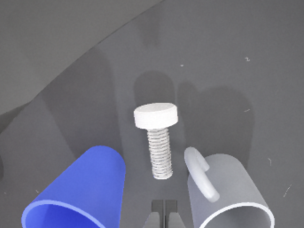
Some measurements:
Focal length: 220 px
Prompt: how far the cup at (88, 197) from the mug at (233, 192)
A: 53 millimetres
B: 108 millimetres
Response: B

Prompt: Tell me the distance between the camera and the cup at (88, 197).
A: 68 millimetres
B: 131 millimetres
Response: B

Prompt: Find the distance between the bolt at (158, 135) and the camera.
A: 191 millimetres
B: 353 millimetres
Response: A

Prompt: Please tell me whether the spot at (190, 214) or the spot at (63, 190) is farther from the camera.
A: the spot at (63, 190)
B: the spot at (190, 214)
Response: B

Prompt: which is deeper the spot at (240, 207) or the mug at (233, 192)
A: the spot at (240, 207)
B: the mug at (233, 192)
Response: A

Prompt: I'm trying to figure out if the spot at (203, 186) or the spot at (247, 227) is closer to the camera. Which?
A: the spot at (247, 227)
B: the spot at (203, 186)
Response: B

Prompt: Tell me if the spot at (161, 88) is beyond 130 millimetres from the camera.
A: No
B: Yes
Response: B

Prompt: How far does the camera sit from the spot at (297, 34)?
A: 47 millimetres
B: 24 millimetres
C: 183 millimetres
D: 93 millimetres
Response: C

